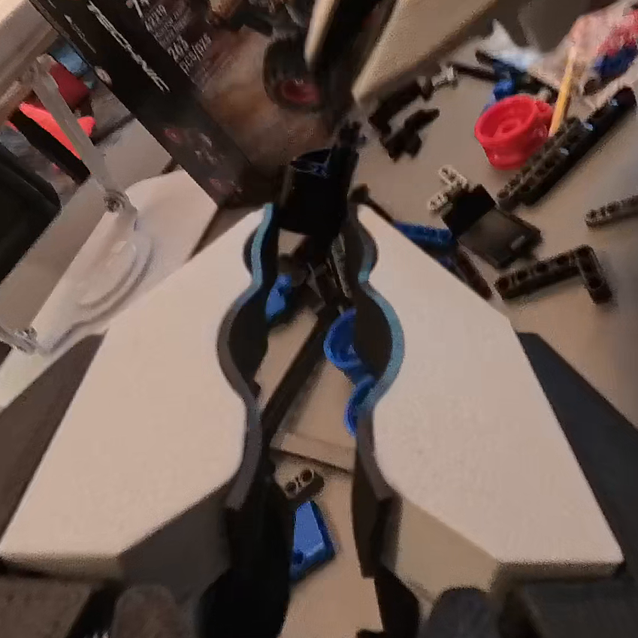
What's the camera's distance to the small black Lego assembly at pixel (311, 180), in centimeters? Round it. Approx. 14 cm
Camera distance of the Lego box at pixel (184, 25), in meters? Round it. Approx. 0.32 m
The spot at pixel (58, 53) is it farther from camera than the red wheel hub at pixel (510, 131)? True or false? True
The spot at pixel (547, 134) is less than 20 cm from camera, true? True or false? False
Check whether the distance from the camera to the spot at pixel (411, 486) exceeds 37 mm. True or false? True
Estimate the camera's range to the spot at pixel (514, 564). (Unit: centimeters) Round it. Approx. 6 cm
